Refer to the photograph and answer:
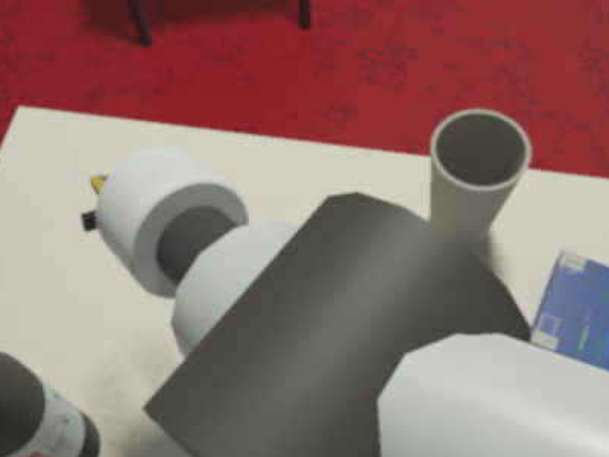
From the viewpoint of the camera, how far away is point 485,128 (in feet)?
1.78

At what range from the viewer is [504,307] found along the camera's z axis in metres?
0.28

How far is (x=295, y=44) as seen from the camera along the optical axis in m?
1.73

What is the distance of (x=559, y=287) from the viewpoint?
552 mm

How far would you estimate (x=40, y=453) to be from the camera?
1.461 feet

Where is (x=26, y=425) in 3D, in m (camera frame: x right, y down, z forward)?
(-0.160, 0.113, 0.414)

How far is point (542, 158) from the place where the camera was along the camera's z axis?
1.55 meters

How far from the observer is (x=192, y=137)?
2.179ft

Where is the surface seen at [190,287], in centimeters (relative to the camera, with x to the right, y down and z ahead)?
(-5.0, 2.6, 31.9)

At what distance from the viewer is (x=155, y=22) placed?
1786 millimetres

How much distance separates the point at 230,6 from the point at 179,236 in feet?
5.04

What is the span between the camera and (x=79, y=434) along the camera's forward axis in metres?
0.49

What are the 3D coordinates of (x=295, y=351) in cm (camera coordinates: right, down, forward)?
(-0.3, 4.3, 25.6)
